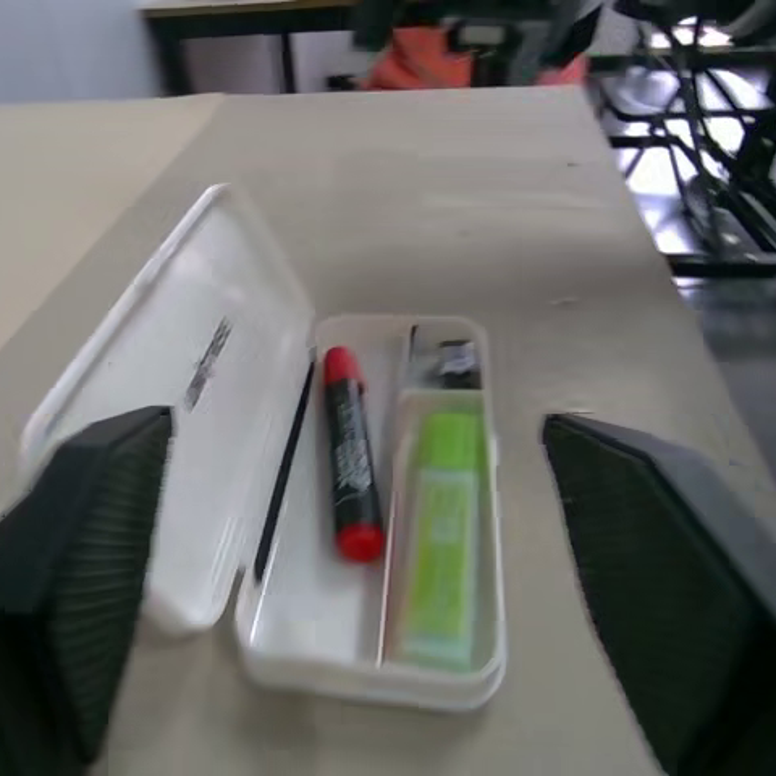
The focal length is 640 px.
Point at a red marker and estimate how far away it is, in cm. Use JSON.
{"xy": [351, 455], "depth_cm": 24.7}
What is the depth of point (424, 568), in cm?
20.6
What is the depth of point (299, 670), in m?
0.199
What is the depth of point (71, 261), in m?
0.448
